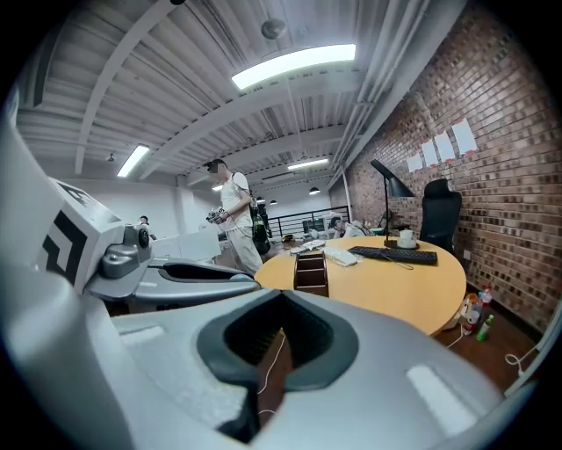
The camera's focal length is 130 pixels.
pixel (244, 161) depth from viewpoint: 338 cm
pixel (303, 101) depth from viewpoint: 192 cm
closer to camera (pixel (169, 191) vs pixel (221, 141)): pixel (221, 141)
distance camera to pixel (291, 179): 481 cm
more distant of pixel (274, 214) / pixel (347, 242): pixel (274, 214)
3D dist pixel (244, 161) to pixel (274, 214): 232 cm
